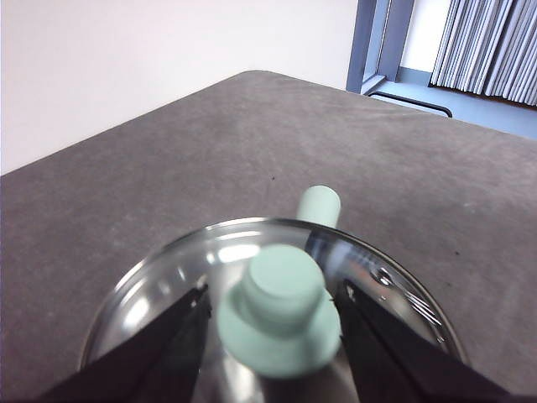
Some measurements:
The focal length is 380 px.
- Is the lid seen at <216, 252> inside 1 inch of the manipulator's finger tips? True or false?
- False
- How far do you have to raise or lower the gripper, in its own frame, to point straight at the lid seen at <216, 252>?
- 0.025 m down
